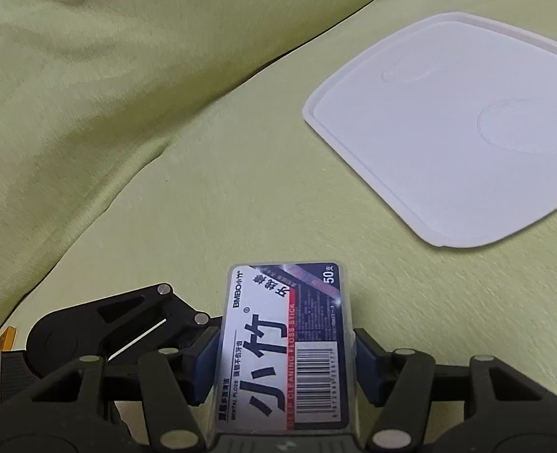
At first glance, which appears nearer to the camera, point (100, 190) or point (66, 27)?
point (66, 27)

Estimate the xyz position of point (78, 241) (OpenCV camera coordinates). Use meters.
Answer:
(-0.351, 0.022, 0.570)

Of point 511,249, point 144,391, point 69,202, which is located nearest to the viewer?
point 144,391

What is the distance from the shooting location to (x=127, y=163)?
575 millimetres

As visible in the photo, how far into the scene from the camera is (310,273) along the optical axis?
145 mm

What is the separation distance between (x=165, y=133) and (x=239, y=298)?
51.2 cm

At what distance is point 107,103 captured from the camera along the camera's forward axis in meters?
0.51

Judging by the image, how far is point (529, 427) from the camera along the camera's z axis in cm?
4.6

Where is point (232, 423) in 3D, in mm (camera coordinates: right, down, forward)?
(-15, 63, 104)

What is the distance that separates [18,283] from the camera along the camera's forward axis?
1.836ft

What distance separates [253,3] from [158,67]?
0.18 metres

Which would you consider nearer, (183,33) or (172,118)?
(183,33)

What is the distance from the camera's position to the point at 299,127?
37.8cm

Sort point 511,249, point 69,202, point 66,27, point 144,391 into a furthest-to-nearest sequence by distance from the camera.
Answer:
point 69,202 > point 66,27 > point 511,249 > point 144,391

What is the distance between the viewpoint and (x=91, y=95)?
496 mm

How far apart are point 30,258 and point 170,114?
36.3 cm

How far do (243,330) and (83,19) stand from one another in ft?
1.85

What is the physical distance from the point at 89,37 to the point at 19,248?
382 mm

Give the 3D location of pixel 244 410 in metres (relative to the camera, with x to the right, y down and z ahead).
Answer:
(-0.011, 0.060, 0.108)

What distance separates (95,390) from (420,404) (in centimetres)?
7.1

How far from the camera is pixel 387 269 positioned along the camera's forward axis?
0.21 meters

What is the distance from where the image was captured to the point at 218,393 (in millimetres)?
113
